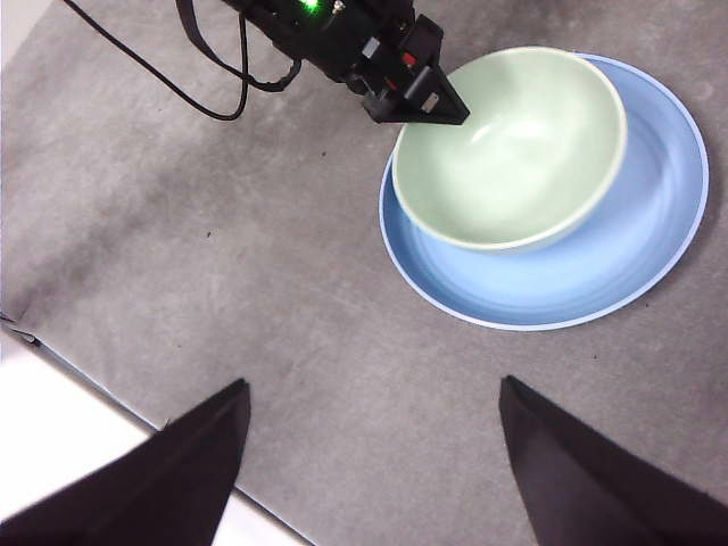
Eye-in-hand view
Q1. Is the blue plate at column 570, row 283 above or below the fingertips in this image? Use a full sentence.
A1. The blue plate at column 570, row 283 appears above the fingertips in the image.

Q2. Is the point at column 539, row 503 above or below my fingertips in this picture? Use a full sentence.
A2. In the picture, the point at column 539, row 503 is below the fingertips.

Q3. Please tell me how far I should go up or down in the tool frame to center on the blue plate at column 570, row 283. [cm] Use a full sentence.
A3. For the arm to point straight at the blue plate at column 570, row 283, its up/down shift in gripper coordinates is 5.0 cm down.

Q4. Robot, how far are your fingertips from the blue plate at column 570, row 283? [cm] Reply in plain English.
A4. Straight-line range from the fingertips to the blue plate at column 570, row 283: 23.0 cm.

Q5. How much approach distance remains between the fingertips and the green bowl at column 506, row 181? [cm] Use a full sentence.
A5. Counting only the direction the gripper points, the green bowl at column 506, row 181 is ahead of the jaw tips by 25.6 cm.

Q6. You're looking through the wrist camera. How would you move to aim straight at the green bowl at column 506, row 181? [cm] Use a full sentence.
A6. The in-plane displacement between the gripper axis and the green bowl at column 506, row 181 amounts to 9.4 cm to the right and 0.0 cm up.

